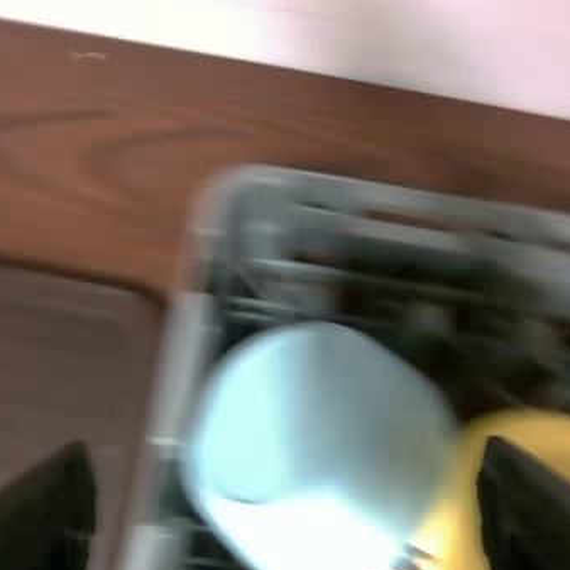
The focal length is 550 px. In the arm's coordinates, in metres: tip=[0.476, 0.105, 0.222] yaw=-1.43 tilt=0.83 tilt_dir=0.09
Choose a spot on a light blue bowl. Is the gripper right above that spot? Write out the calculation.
Light blue bowl: at (315, 450)
Where the gripper would land: (260, 503)
Gap right in the image: about 0.021 m
Gap up in the image: about 0.018 m
Image right, in the arm's axes = (cos(yaw), sin(yaw)) = (cos(-1.43), sin(-1.43)) = (0.140, -0.990)
Image up, in the arm's axes = (-sin(yaw), cos(yaw)) = (0.990, 0.140)
Move = gap right * image right + gap up * image up = 0.021 * (0.140, -0.990) + 0.018 * (0.990, 0.140) = (0.021, -0.018) m
New position = tip + move = (0.476, 0.105) + (0.021, -0.018) = (0.497, 0.087) m
Length of the move = sqrt(0.021^2 + (-0.018)^2) = 0.028 m
Lined up (within 0.02 m)? 0.028 >= 0.02, so no
